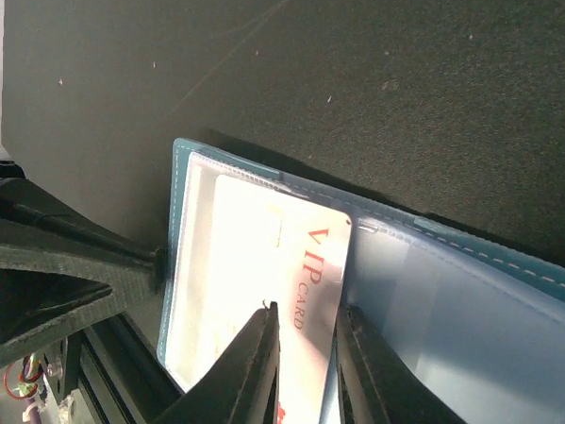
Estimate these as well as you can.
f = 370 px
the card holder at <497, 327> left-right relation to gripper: Right
